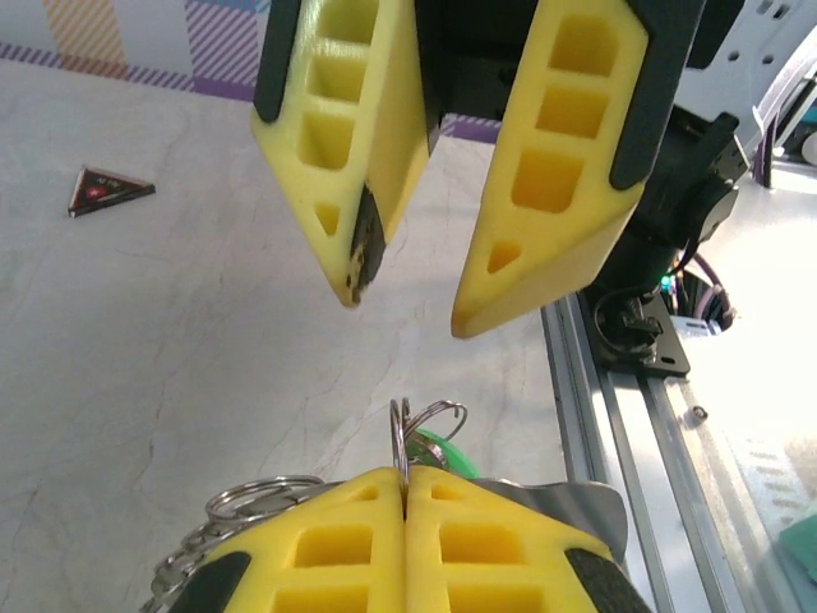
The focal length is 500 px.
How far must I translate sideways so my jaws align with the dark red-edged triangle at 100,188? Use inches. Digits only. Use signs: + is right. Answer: -9.9
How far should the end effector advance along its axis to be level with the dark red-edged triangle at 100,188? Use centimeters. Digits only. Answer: 35.1
